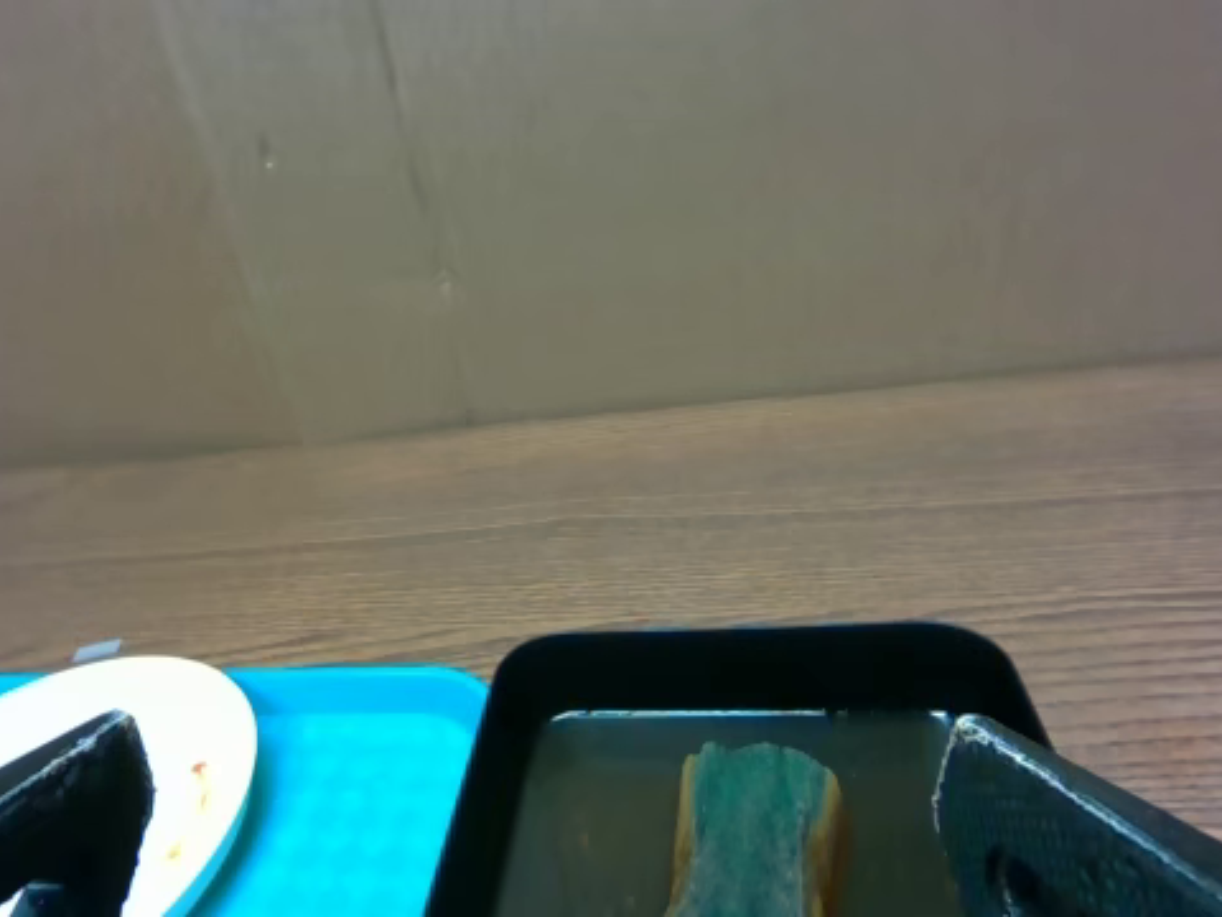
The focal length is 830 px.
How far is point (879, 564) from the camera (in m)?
0.416
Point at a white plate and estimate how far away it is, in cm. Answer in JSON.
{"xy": [187, 709], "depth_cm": 37.1}
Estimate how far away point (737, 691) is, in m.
0.331
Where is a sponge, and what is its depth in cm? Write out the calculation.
Position in the image: (759, 801)
Edges: (678, 830), (841, 830)
Span in the image = 841 - 678 = 163 px
True span ≈ 5.2 cm
Depth = focal length × true span / span in the image = 830 × 5.2 / 163 = 26.5 cm
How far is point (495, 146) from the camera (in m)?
0.555
